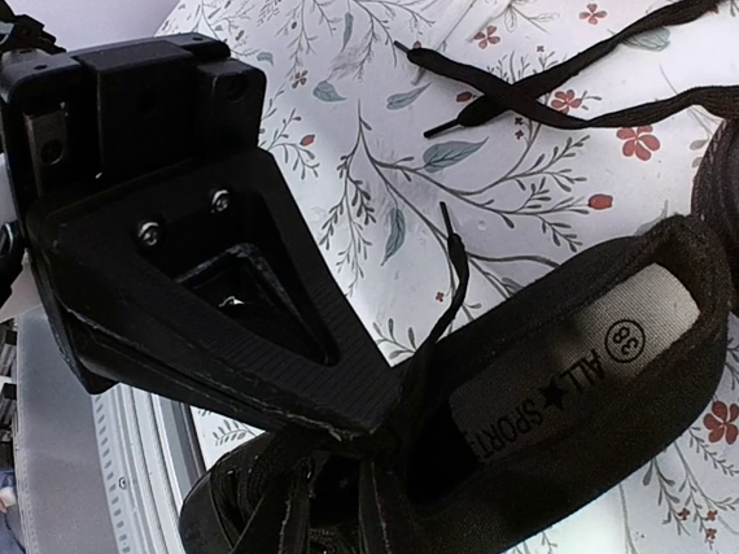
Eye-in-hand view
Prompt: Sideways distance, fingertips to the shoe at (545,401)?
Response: right 0.067 meters

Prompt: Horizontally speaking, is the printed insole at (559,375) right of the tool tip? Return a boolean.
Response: true

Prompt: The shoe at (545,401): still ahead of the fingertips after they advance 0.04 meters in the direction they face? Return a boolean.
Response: false

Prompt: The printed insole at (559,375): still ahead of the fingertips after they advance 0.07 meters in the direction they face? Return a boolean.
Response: false

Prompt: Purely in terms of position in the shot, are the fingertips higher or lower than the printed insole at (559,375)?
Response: lower

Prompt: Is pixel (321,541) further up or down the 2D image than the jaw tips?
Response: down

